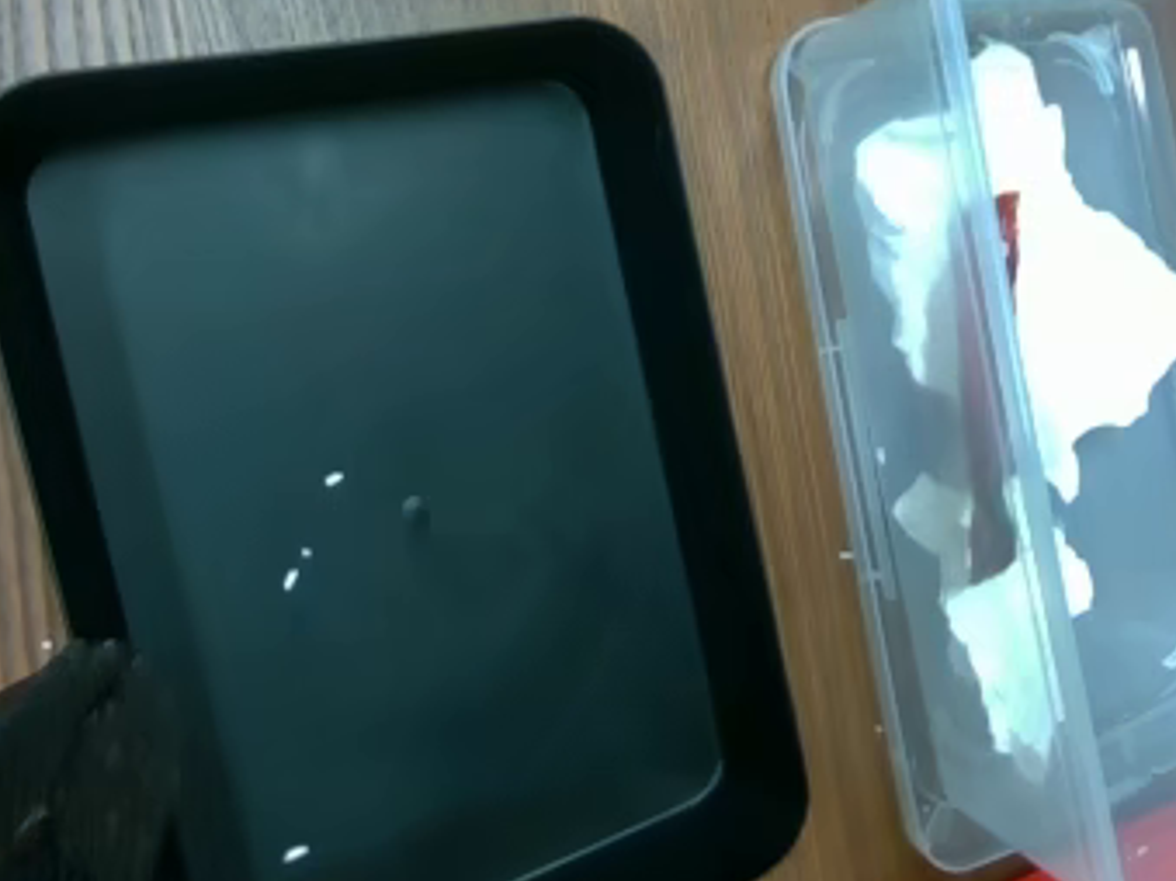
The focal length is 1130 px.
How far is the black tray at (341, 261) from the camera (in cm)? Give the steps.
Actual size ≈ 19.8 cm
Edge pixels: (53, 561), (725, 421)
Size in pixels = sqrt((725 - 53)^2 + (561 - 421)^2) = 686 px
Depth = focal length * actual size / size in pixels = 1130 * 19.8 / 686 = 32.6 cm
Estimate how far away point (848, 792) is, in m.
0.41
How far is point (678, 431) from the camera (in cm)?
37.9
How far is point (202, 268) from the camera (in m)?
0.32
